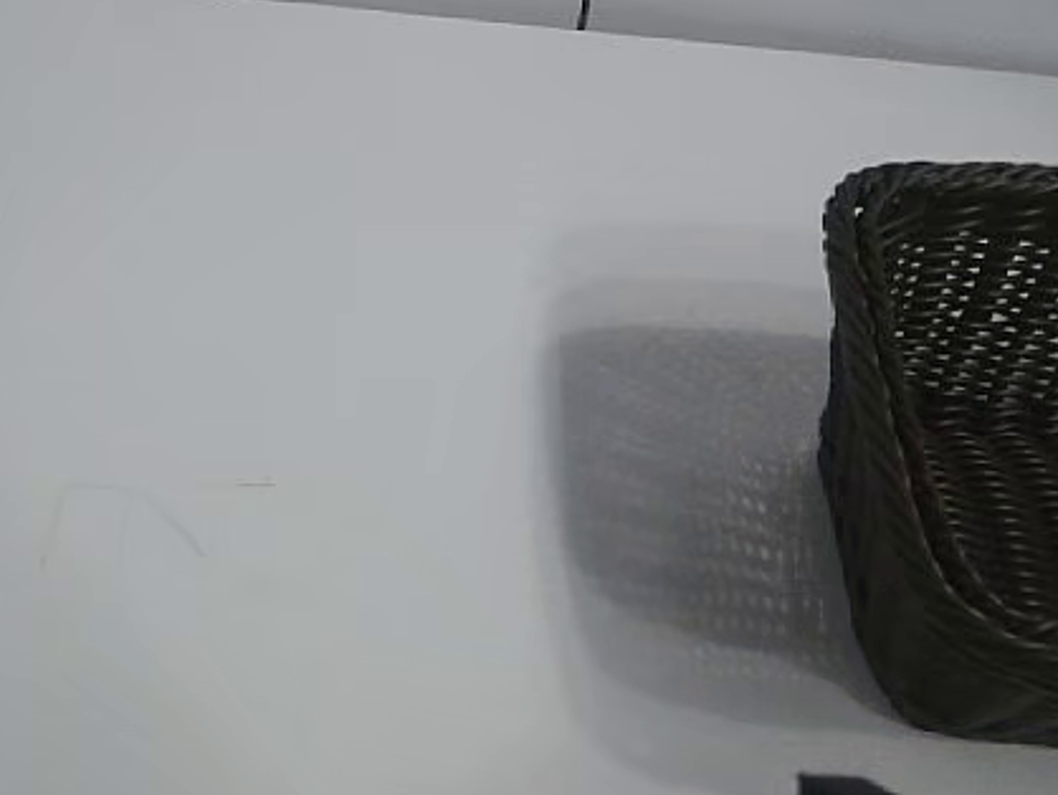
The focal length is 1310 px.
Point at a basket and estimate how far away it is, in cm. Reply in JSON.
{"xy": [995, 419], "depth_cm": 49.6}
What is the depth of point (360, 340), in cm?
51.5
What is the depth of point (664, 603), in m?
0.44
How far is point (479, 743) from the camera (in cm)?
40.4
